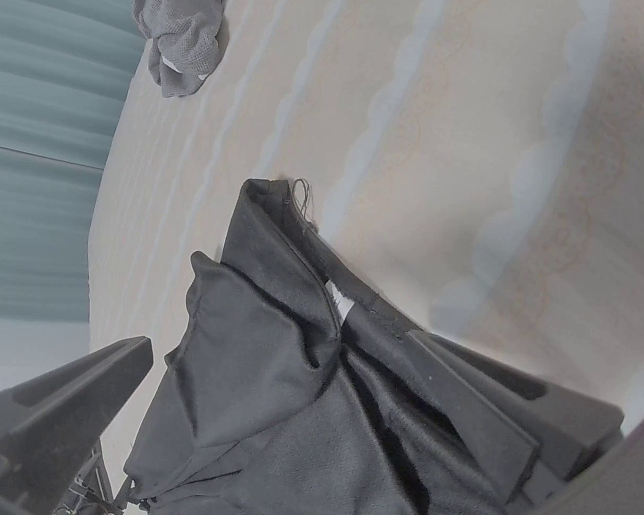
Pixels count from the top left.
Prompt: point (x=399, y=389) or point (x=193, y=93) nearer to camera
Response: Point (x=399, y=389) is closest.

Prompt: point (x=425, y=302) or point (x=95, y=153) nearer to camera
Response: Point (x=425, y=302) is closest.

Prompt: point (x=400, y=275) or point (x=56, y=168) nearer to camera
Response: Point (x=400, y=275) is closest.

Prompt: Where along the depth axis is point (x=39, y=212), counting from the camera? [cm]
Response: It's about 115.7cm away.

